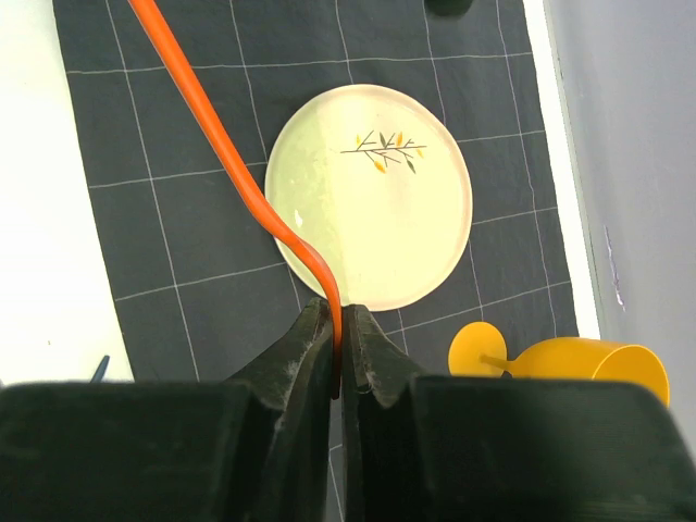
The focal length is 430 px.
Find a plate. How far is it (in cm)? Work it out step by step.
Pixel: (368, 174)
Endpoints: (310, 100), (442, 282)
Size in the image = sqrt((442 - 310)**2 + (282 - 100)**2) = 225 px
True size ~ 21.2 cm
Depth = focal length * true size / size in the image = 430 * 21.2 / 225 = 40.5 cm
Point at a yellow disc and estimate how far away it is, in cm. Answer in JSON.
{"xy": [476, 348], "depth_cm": 44.7}
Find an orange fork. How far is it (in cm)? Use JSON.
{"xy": [153, 22], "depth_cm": 11.9}
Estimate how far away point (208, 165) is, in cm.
35.5
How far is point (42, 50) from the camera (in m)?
0.314
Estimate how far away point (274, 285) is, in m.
0.371
